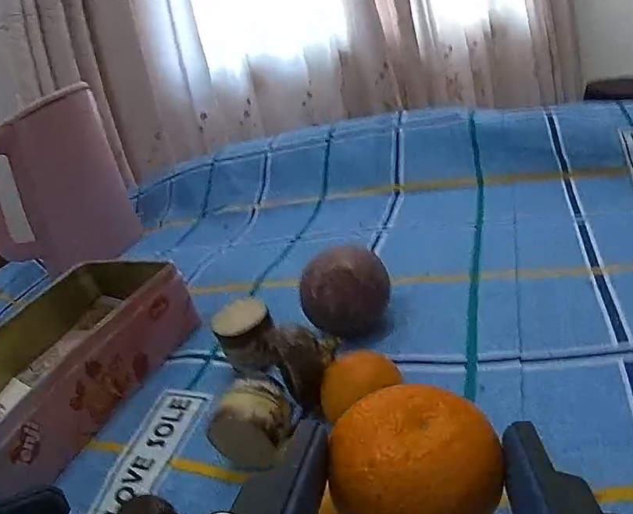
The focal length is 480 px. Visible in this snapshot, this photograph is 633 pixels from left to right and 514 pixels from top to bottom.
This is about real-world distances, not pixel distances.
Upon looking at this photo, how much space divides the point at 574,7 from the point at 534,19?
451 mm

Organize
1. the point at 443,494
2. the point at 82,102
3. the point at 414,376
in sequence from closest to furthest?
the point at 443,494
the point at 414,376
the point at 82,102

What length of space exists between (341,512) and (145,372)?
8.49 inches

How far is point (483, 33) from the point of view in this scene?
177.4 cm

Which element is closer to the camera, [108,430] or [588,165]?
[108,430]

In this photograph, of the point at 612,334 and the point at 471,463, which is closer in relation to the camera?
the point at 471,463

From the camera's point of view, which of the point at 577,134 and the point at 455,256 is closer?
the point at 455,256

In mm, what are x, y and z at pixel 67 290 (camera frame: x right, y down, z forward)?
(-224, 24, 387)

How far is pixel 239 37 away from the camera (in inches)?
48.98

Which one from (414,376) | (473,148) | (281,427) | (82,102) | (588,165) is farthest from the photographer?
(82,102)

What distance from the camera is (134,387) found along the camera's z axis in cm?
27.9

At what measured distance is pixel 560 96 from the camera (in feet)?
6.814

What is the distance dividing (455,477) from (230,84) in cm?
129.7

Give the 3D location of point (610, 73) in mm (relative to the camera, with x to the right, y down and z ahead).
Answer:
(1465, -1013, 2029)

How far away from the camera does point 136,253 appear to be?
0.524 metres

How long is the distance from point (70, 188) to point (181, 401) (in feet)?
1.225

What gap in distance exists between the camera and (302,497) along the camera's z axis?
0.290 feet

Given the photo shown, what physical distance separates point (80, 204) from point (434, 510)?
0.541 m

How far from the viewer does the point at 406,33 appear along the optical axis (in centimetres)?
150.7

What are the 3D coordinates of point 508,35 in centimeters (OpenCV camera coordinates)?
(79.4, -100.9, 184.5)

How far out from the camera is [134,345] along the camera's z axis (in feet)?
0.928

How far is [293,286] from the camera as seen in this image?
339 millimetres

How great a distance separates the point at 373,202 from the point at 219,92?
3.092 ft
